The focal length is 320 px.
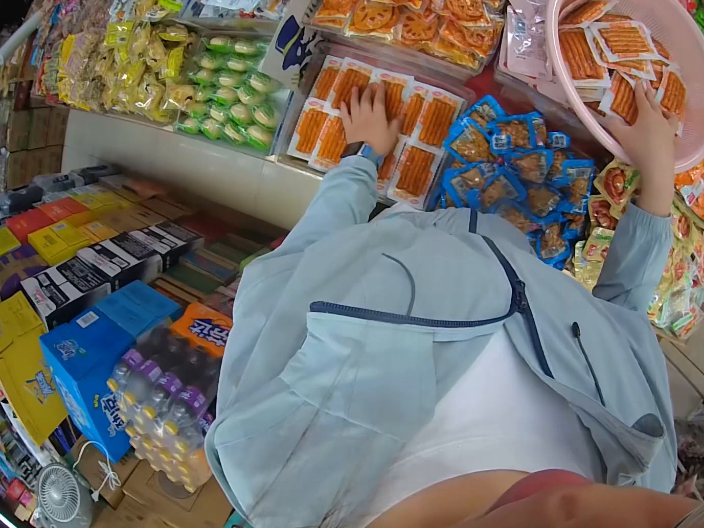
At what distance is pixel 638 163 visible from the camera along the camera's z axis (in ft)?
0.798

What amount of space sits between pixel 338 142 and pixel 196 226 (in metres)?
1.076

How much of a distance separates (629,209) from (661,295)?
0.415 metres

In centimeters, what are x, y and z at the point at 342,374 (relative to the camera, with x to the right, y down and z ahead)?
(-0.7, 6.2, 17.2)

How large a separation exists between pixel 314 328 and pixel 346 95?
497mm

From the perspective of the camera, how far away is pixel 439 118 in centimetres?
51.3

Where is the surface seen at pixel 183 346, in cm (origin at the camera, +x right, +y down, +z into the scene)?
(-42.8, 20.0, 69.2)

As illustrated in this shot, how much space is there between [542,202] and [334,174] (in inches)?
14.07

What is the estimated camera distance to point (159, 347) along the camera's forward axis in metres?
0.655

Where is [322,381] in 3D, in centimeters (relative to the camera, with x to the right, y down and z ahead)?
(-1.9, 6.7, 17.3)

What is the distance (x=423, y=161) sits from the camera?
547 mm

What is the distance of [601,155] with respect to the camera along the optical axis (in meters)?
0.459

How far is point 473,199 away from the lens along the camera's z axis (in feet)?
1.631

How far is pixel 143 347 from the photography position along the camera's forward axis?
636mm

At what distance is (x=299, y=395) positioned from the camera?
0.564 feet

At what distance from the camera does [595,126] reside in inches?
10.85
